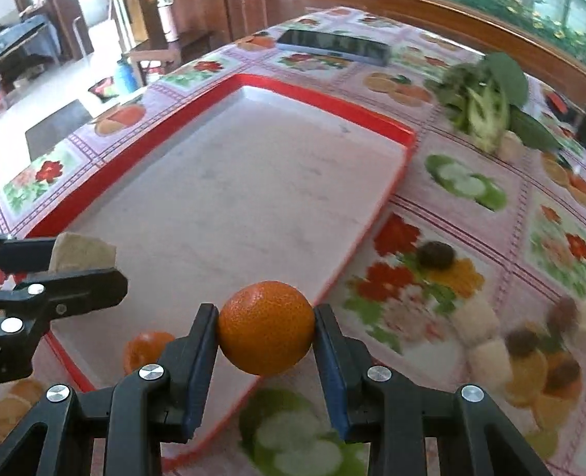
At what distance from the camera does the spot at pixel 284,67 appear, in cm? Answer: 37.4
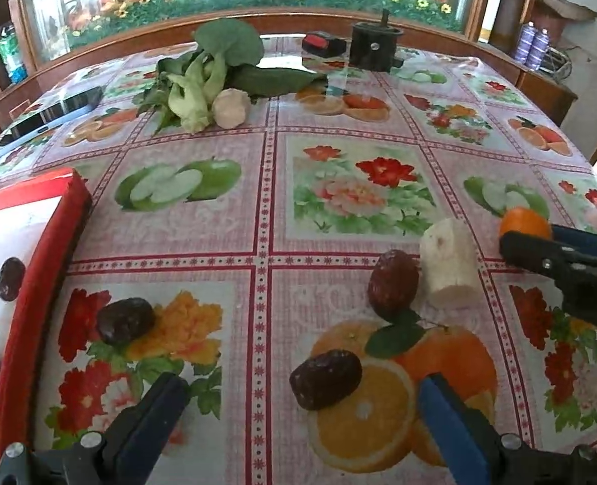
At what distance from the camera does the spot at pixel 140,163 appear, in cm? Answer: 19.9
